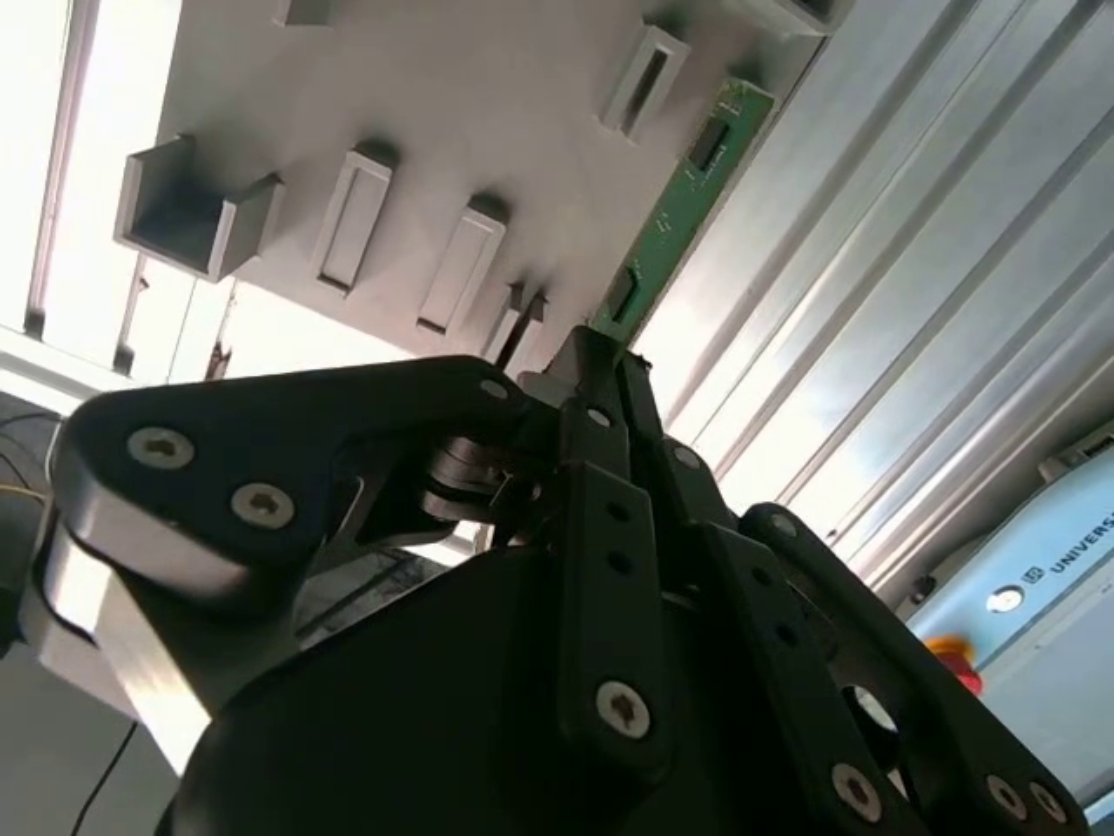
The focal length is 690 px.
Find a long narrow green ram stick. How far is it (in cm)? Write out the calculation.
Location: (740, 112)
Endpoints: (613, 336), (753, 86)
Size in the image = √((753 − 613)² + (336 − 86)²) = 287 px
Actual size ≈ 6.6 cm
Distance = focal length × actual size / size in the image = 690 × 6.6 / 287 = 15.9 cm
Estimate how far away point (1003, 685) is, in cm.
37.5
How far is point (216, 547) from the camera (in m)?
0.068
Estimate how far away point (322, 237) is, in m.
0.271
